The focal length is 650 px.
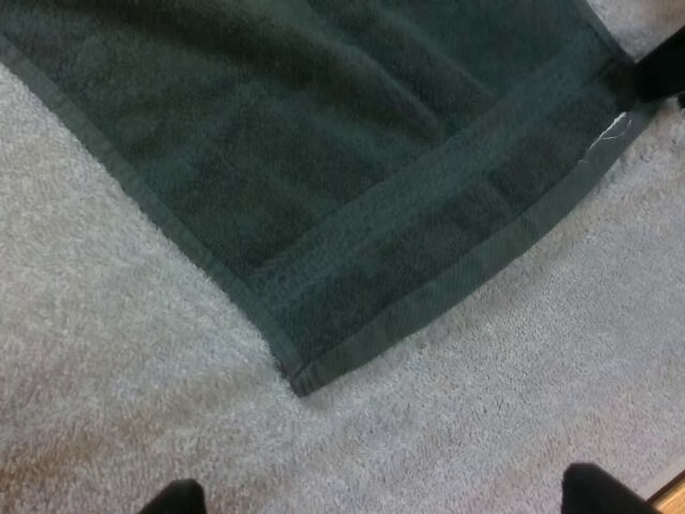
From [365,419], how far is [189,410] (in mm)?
75

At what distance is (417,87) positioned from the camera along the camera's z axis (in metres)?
0.33

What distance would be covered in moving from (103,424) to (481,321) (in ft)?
0.56

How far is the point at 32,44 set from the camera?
0.913ft

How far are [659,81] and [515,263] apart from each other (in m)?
0.14

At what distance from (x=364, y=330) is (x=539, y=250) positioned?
10.2cm

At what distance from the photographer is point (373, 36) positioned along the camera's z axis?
0.32m

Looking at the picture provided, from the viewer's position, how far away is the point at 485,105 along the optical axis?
0.33m

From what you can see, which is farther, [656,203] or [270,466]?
[656,203]

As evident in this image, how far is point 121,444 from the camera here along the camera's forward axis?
25.7cm

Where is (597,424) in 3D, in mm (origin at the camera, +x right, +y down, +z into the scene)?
(116, 75, 316)

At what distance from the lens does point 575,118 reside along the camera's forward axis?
1.143 ft

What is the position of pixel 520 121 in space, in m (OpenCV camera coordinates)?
(0.084, -0.076, 0.339)

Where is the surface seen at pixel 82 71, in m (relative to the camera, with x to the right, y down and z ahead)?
(-0.118, -0.085, 0.282)

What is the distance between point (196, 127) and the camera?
291 millimetres

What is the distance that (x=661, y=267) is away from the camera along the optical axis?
345 mm

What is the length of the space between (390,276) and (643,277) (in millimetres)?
139

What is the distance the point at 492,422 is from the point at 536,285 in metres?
0.07

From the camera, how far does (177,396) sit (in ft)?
0.87
